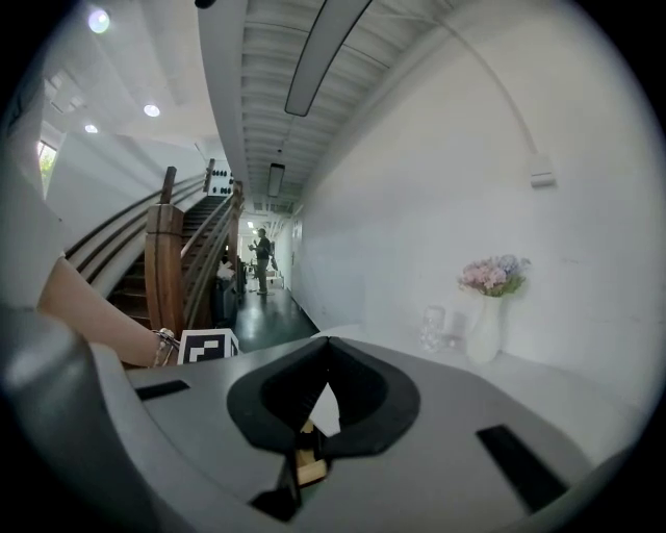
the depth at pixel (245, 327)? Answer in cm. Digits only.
213
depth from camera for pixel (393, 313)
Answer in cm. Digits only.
86
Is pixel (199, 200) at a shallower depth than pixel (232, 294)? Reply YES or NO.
NO
